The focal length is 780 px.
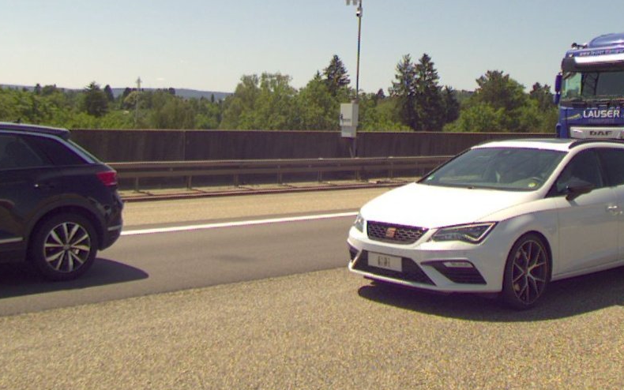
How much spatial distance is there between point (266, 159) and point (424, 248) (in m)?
12.4

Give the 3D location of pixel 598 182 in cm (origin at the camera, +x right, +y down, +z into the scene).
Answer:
(261, -11, 717)

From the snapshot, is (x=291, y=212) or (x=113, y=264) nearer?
(x=113, y=264)

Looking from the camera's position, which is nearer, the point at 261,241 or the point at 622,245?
the point at 622,245

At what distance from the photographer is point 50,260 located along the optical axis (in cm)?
762

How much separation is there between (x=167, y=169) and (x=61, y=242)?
9519 mm

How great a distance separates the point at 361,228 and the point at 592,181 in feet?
8.04

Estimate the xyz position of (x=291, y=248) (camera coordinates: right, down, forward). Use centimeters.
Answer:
(-26, 64, 1000)

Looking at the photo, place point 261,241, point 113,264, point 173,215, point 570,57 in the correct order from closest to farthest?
1. point 113,264
2. point 261,241
3. point 173,215
4. point 570,57

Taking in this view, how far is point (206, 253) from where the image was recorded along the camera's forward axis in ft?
30.6

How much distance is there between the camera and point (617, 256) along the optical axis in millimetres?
7744

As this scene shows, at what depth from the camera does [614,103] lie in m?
17.3

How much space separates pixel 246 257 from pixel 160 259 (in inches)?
38.0

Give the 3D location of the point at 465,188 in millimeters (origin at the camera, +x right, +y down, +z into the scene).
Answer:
(1423, -66, 7271)

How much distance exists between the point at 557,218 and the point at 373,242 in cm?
164

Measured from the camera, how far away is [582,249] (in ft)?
23.9

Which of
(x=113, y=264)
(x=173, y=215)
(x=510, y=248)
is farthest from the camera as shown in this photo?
(x=173, y=215)

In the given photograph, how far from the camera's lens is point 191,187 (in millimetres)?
17830

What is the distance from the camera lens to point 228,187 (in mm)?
18376

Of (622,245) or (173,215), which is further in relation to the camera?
(173,215)

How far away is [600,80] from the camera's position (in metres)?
18.9

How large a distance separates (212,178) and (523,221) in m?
13.3

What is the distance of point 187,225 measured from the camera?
1255 cm
